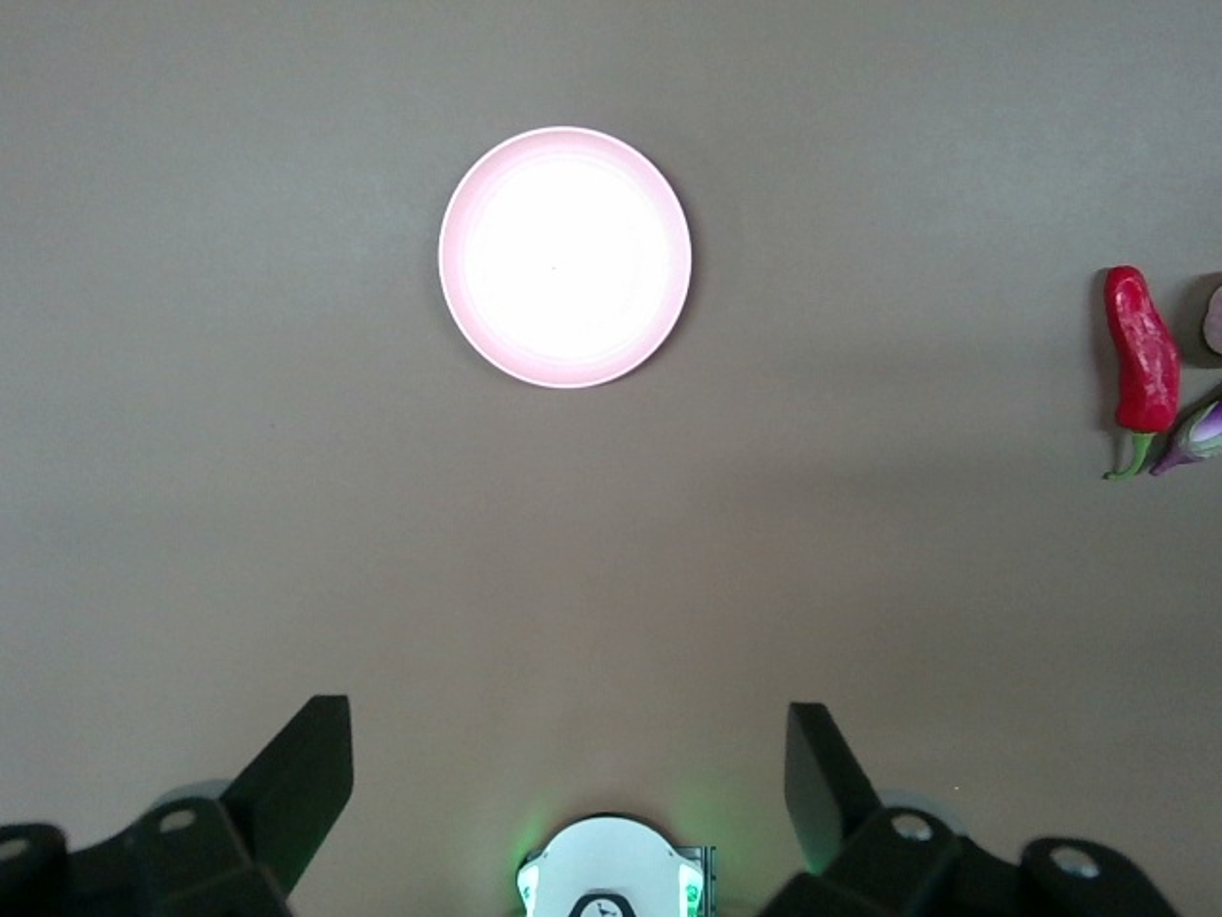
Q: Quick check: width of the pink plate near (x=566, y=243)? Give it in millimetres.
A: I'd put it at 197 mm.
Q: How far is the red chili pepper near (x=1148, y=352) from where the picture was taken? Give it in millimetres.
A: It's about 574 mm away.
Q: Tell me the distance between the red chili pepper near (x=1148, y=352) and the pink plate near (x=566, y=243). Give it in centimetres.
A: About 46.6 cm apart.
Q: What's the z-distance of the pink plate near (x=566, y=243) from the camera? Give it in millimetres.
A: It's about 594 mm away.
